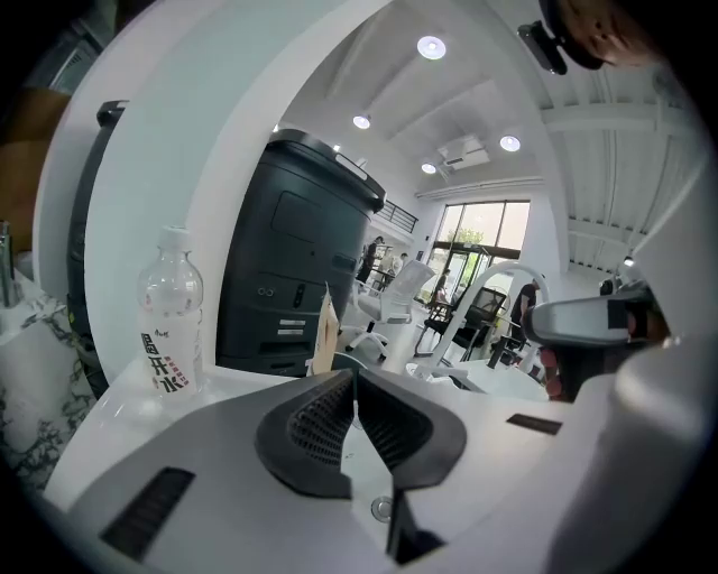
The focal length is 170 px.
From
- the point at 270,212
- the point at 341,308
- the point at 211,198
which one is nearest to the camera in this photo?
the point at 211,198

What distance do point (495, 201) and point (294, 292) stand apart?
677.6cm

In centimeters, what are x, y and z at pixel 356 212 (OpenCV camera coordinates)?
(0.5, -28.2, 60.1)

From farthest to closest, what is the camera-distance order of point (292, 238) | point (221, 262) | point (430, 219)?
point (430, 219), point (292, 238), point (221, 262)

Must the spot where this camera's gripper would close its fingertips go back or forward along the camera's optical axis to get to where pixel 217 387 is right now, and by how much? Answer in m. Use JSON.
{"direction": "forward", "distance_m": 0.068}

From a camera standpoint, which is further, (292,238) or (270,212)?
(292,238)

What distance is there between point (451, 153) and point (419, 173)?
179.2cm

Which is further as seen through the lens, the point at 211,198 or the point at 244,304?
the point at 244,304

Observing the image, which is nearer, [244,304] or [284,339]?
[244,304]

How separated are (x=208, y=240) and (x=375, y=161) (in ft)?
21.243

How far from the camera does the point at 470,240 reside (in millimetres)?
5007

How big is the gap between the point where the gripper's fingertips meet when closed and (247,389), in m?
0.209

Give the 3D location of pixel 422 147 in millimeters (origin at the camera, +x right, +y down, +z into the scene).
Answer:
(2191, -4569, 4353)

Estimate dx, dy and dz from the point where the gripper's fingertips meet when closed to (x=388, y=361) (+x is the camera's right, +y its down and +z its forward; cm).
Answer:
(30.9, 64.1, 138.7)

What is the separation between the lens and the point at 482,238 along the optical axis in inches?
182.19

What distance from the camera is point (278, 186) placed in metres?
0.415

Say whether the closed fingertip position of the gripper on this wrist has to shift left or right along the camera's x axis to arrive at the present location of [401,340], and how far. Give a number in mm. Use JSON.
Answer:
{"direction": "right", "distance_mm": 599}

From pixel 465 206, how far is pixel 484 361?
6.625 m

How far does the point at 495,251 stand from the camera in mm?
4226

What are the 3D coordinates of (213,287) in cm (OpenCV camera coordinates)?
(-32.5, 0.0, 32.4)

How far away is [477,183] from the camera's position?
411.6 centimetres

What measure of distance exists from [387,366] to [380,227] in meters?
5.406

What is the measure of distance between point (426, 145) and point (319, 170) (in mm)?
6092

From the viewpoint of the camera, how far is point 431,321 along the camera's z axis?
163.9 cm

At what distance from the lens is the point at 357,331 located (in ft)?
5.420

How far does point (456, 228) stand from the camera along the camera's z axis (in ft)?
18.125

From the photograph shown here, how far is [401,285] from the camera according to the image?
128.5 cm
